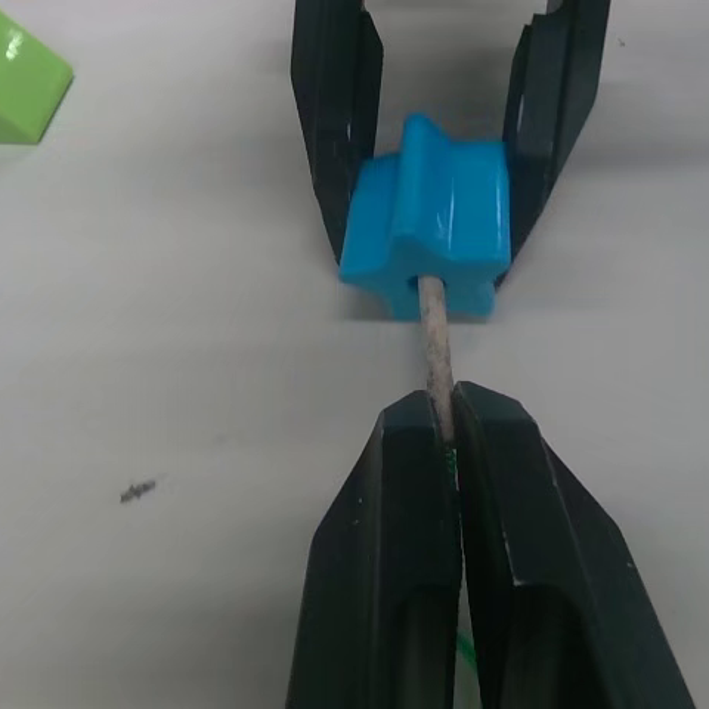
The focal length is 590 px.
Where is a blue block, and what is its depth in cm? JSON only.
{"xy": [430, 235], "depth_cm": 10.3}
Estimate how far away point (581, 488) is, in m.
0.07
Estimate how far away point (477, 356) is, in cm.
12.0
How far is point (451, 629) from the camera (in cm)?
6.1
